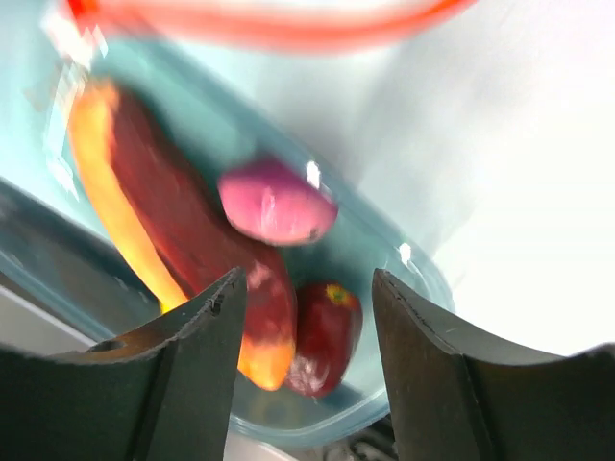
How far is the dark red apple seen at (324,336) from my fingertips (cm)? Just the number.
13.4
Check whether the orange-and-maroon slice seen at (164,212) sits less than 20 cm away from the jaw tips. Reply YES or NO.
YES.
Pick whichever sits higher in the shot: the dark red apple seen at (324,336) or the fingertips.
The fingertips.
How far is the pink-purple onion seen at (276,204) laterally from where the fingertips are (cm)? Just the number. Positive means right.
-1.8
